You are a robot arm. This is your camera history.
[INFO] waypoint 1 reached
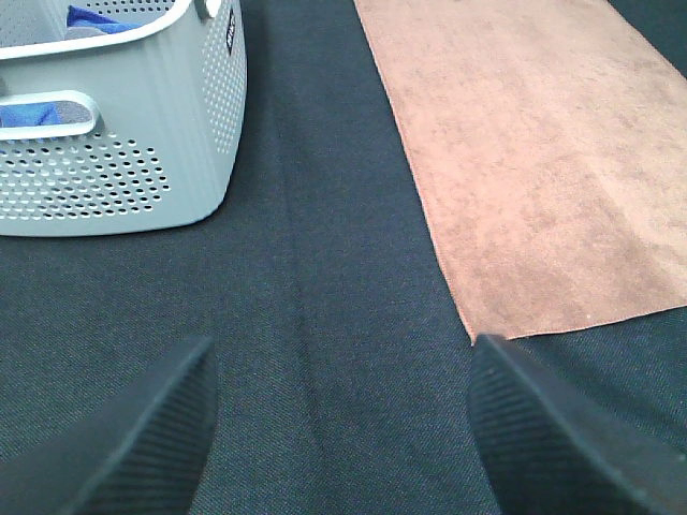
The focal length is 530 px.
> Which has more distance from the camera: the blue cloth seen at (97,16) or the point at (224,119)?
Looks like the blue cloth seen at (97,16).
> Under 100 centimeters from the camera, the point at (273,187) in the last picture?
Yes.
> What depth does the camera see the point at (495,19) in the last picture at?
The camera is 68.6 centimeters from the point at (495,19) in the last picture.
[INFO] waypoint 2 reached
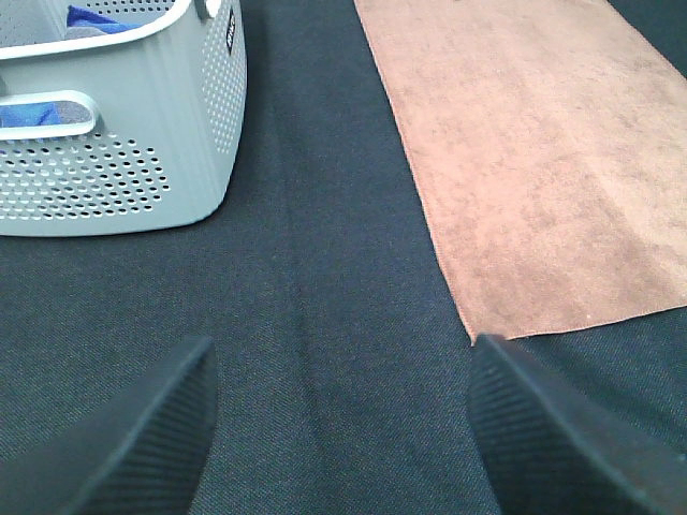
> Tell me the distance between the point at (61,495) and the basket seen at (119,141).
~35.4 centimeters
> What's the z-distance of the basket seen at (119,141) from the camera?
Around 37.9 centimeters.
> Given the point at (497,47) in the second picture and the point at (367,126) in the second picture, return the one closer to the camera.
The point at (367,126) in the second picture is the nearer one.
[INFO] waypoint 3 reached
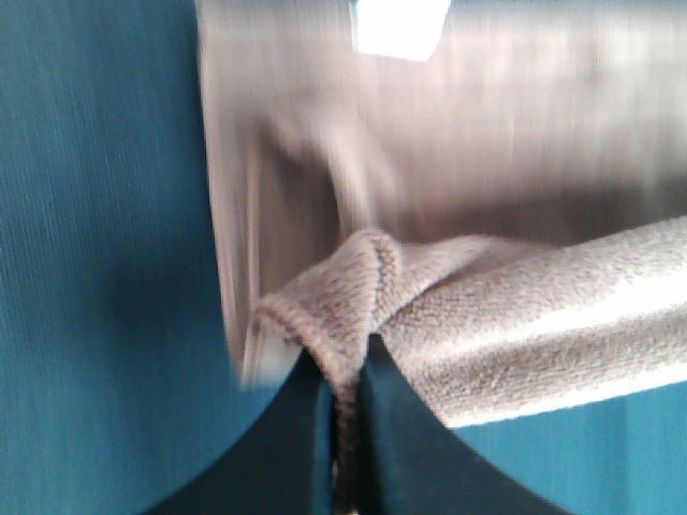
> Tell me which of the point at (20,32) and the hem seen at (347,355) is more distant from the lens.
I think the point at (20,32).
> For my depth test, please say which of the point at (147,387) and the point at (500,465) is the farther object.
The more distant is the point at (500,465).
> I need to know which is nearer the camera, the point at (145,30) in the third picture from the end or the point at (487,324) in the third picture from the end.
the point at (145,30) in the third picture from the end
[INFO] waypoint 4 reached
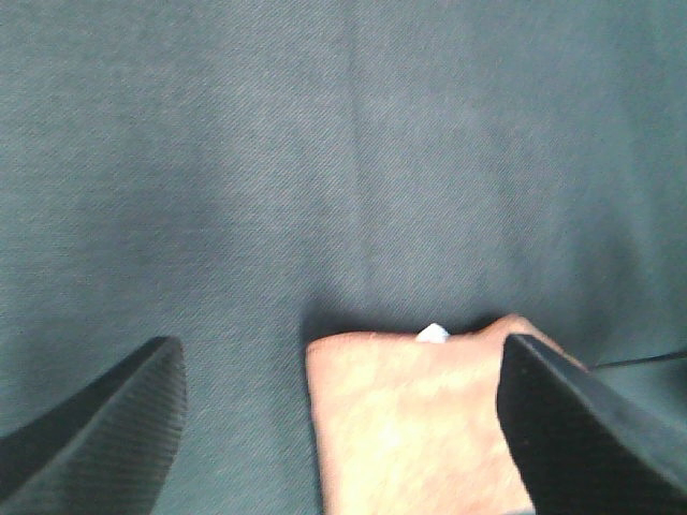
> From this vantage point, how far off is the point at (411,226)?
Looks like 33.3 centimeters.
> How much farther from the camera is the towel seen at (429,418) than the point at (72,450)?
Approximately 23.3 centimeters.
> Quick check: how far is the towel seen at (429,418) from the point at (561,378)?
My estimate is 22.7 centimeters.
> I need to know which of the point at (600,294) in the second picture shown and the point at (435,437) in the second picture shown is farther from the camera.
The point at (600,294) in the second picture shown is deeper.
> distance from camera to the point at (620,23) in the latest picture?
About 45.1 centimeters.
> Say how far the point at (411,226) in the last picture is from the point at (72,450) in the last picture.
Looks like 27.4 centimeters.
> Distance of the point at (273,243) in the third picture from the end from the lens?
It's about 45.9 centimeters away.
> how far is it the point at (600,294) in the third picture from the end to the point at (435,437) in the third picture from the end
Somewhere around 17.7 centimeters.
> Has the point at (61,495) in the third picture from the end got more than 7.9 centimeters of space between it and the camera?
No.
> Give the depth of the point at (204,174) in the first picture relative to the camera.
Depth: 43.9 centimeters.
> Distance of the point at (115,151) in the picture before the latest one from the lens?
The point at (115,151) in the picture before the latest one sits about 17.6 centimeters away.
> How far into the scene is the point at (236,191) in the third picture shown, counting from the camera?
It's roughly 18.2 centimeters from the lens.
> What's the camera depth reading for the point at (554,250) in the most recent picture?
38.1 centimeters from the camera.
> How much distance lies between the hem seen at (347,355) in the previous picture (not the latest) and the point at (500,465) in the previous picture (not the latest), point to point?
About 16.0 centimeters.
